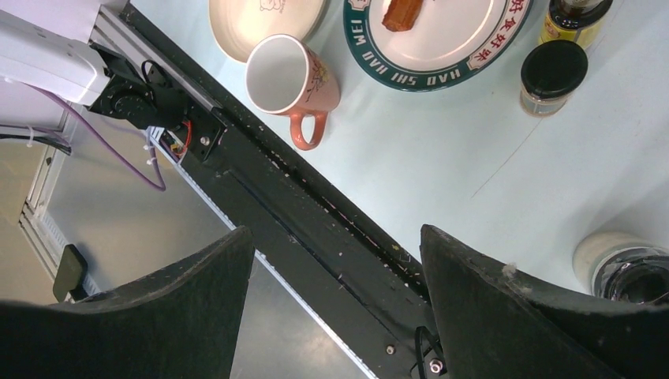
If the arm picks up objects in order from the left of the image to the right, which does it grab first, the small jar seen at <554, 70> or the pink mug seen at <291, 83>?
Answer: the pink mug
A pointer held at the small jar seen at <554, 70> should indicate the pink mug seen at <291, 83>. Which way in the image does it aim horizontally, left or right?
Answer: left
